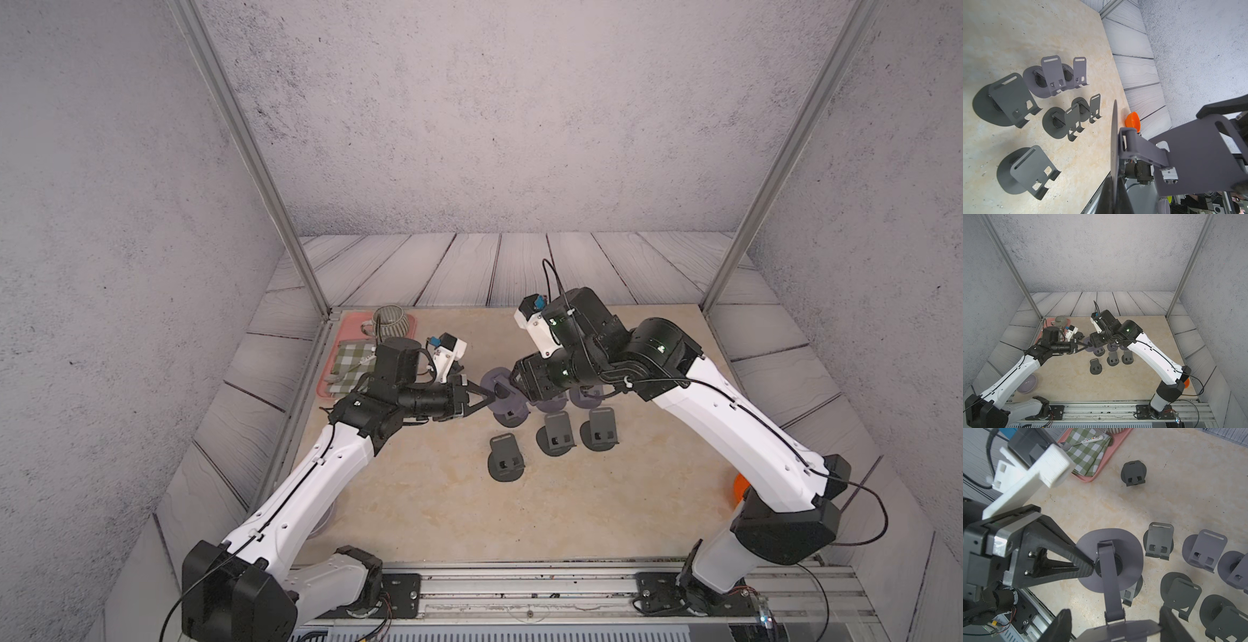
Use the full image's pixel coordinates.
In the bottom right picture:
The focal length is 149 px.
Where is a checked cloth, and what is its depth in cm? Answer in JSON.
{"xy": [1088, 446], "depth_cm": 53.0}
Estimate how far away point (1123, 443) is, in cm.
52.5
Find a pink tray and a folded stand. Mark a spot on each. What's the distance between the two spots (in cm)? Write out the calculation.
Pink tray: at (1120, 439), depth ≈ 52.1 cm
Folded stand: at (1133, 473), depth ≈ 46.8 cm
Gap across the image ≈ 13.6 cm
Depth gap = 52.1 - 46.8 = 5.3 cm
Straight-line distance = √(gap across the image² + depth gap²) = √(13.6² + 5.3²) = 14.6 cm
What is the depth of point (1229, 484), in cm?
42.4
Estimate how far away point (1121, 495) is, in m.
0.479
